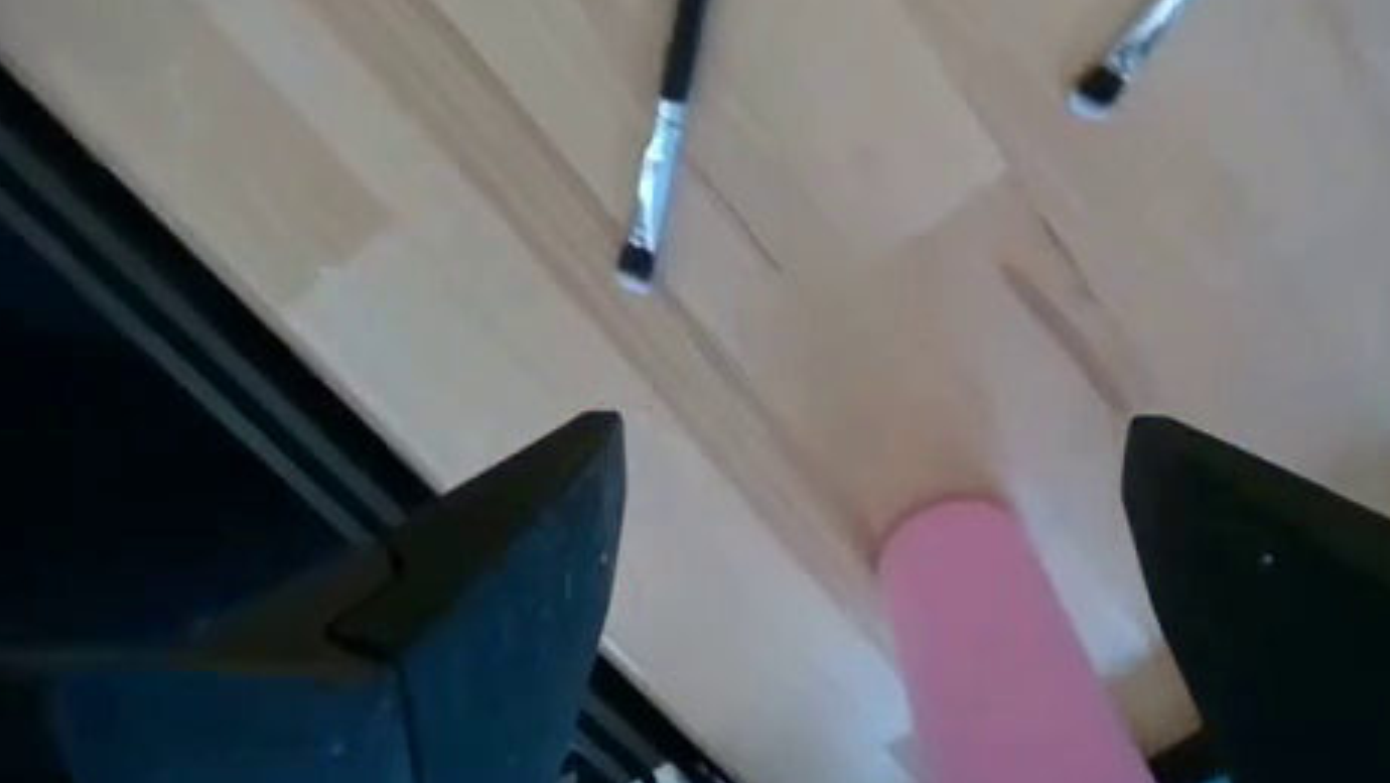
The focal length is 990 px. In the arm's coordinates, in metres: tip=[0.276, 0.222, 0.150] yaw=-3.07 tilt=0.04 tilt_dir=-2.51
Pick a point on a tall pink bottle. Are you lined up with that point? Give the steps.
Tall pink bottle: at (1004, 678)
Going straight down, the gripper lands at: (811, 158)
Gap right in the image ≈ 0.043 m
Gap up in the image ≈ -0.109 m
Image right, in the arm's axes = (cos(yaw), sin(yaw)) = (cos(-3.07), sin(-3.07)) = (-0.997, -0.072)
Image up, in the arm's axes = (-sin(yaw), cos(yaw)) = (0.072, -0.997)
Move = gap right * image right + gap up * image up = 0.043 * (-0.997, -0.072) + (-0.109) * (0.072, -0.997) = (-0.051, 0.106) m
Goal = tip + move = (0.276, 0.222) + (-0.051, 0.106) = (0.225, 0.328) m
Distance to move = sqrt((-0.051)^2 + 0.106^2) = 0.118 m
Lined up (within 0.02 m)? 0.118 >= 0.02, so no
